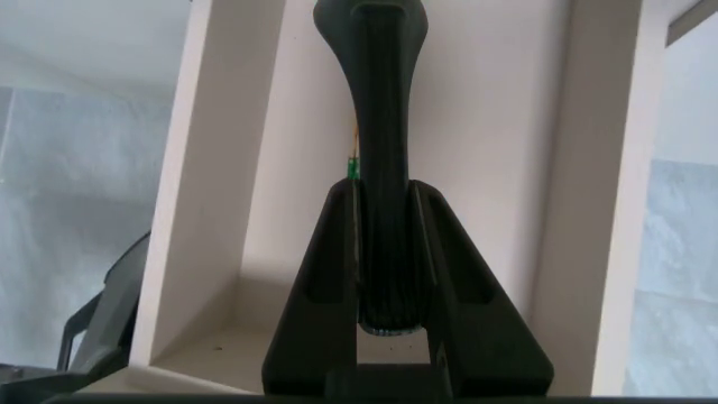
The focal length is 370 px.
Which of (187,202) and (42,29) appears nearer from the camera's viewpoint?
(187,202)

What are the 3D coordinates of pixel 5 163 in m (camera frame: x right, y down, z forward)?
(-0.935, -0.101, 0.958)

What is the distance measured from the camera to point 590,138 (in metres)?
0.301

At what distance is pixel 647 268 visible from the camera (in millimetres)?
710

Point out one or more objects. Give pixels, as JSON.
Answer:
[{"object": "black utensil", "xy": [379, 90]}]

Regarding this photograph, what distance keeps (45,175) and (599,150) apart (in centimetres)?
121.8

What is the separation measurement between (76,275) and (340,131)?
0.916m

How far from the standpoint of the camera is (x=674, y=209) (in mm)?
703

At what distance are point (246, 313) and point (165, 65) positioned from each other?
334 millimetres

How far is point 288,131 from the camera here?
0.432 metres

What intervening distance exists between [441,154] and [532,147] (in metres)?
0.096

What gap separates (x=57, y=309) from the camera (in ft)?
3.102

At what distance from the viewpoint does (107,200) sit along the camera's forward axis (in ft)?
3.073

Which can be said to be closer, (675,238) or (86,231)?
(675,238)

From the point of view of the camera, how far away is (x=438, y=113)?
0.409 meters

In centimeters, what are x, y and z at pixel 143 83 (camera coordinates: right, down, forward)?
(-35.1, -19.2, 59.1)

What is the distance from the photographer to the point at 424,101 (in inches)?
16.15

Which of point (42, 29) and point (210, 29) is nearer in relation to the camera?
point (210, 29)
